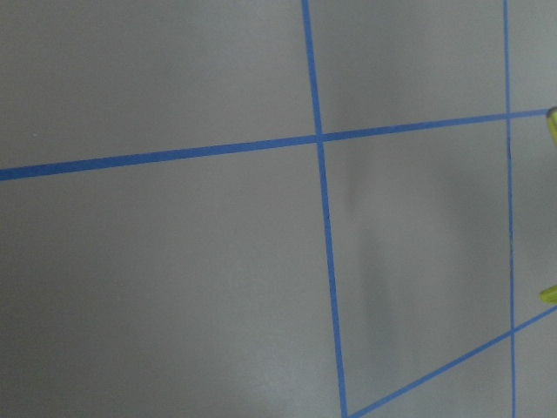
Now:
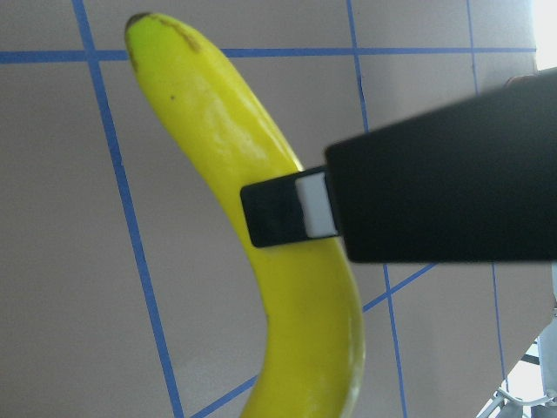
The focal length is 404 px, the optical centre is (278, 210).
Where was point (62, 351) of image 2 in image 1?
[287, 357]
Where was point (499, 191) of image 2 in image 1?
moved
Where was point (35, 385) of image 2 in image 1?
[269, 378]
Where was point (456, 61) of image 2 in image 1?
out of view
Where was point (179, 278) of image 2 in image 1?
[363, 311]
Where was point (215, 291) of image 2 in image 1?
[385, 324]
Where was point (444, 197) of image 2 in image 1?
moved
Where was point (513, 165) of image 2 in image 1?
out of view
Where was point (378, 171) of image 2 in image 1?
moved
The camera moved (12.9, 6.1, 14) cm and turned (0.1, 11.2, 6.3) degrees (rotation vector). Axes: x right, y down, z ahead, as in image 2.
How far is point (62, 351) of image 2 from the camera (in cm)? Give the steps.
Same point in image 1: (287, 357)
Lens distortion: small
Without the rotation = (287, 357) rotated by (-0.1, -11.2, -6.3) degrees = (224, 362)
Shift in x = 224 − 62 = 162 px
Pixels from centre = 224 − 278 = -54 px
Depth = (focal length × move right − pixels from centre × move ahead) ÷ shift = (404 × 12.9 − (-54) × 14) ÷ 162 = (5211.6 − (-756)) ÷ 162 = 5967.6 ÷ 162 = 36.8 cm
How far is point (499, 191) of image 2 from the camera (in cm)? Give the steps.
Same point in image 1: it moved, so can't triangulate
Depth ≈ 6.4 cm
